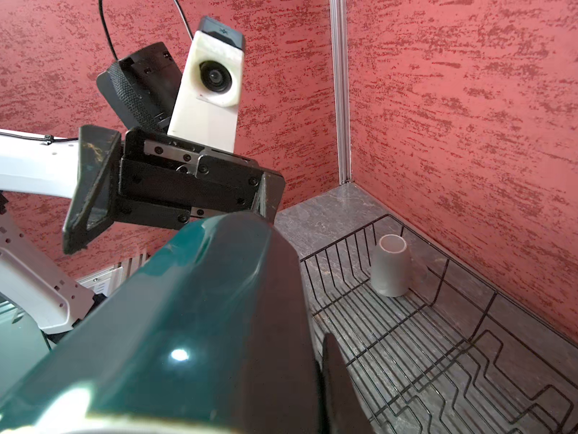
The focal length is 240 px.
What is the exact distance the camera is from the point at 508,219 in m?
0.433

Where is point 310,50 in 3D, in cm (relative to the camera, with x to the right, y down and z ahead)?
(6.3, -45.3, 69.4)

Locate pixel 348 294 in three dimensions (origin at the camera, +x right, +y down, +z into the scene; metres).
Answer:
(0.138, 0.164, 0.548)

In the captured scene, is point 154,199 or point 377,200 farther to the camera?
point 377,200

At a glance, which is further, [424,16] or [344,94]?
[344,94]

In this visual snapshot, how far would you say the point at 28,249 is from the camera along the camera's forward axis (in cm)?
38.7

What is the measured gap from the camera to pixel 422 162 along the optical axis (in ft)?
1.910

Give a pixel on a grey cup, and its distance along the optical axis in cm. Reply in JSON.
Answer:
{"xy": [390, 265], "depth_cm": 45.9}

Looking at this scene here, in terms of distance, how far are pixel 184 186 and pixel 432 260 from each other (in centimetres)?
58.2

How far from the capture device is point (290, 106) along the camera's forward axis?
0.749m

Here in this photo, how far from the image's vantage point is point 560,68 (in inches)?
11.71

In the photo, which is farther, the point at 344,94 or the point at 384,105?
the point at 344,94

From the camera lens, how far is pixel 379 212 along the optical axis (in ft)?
2.429

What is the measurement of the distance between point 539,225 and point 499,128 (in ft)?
0.563

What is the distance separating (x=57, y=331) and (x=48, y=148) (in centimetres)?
28.7

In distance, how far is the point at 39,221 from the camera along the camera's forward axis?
0.656 m

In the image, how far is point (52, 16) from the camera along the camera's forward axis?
0.496m

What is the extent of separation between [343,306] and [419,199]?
347 millimetres
